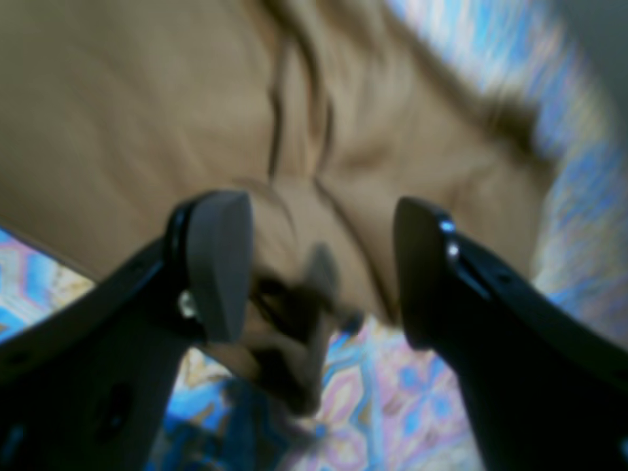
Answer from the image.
1. How far do you reckon point <53, 310> is from point <456, 104>? I need it in cm.
34 cm
2. does the camera sit more than 80 cm from point <456, 104>
True or false?
false
3. Compare the depth of point <504, 179> and point <244, 64>; which is closer to the camera?
point <244, 64>
4. What's the distance from my viewpoint to point <575, 154>? I need it in cm.
45 cm
5. Distance from camera to point <206, 378> minus distance to point <53, 310>: what is it? I need it in cm.
3 cm
6. What's the distance from my viewpoint to point <203, 27>? I need it in cm.
22 cm
